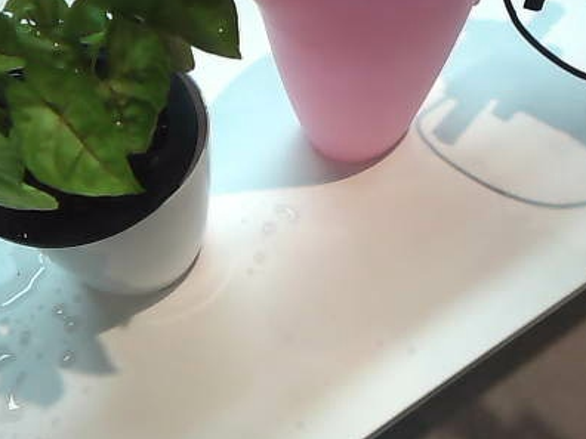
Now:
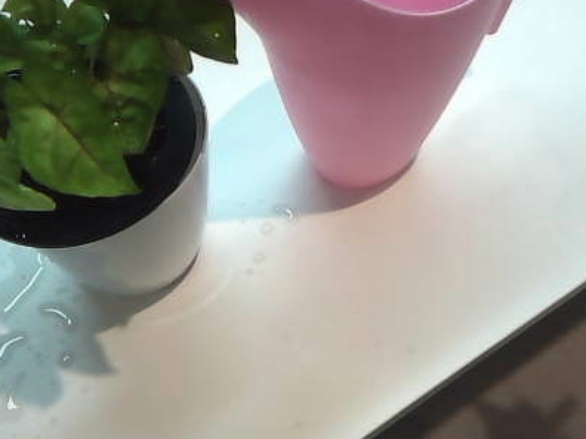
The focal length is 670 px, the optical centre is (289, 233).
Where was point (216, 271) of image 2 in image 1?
[217, 270]
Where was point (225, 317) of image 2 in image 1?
[226, 317]
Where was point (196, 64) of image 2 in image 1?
[197, 61]
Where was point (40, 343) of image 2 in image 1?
[41, 343]
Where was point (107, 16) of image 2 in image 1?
[109, 16]
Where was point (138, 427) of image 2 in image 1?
[139, 427]
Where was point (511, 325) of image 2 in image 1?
[512, 326]
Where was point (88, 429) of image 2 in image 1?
[88, 429]
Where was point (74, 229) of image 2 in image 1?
[76, 229]
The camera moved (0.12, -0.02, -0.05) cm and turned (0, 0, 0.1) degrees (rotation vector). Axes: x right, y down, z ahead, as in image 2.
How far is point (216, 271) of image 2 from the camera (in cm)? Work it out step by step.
In image 1: (217, 270)
Lens distortion: small
Corrected for the turn = (217, 270) rotated by (0, 0, -0.1) degrees = (217, 270)
Disparity in x = 217 − 216 = 1 px, too small to triangulate
Depth by eye ≈ 46.6 cm
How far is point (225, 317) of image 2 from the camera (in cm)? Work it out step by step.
In image 1: (226, 317)
Lens distortion: small
Corrected for the turn = (226, 317) rotated by (0, 0, -0.1) degrees = (226, 317)
Disparity in x = 226 − 225 = 1 px, too small to triangulate
Depth by eye ≈ 44.9 cm
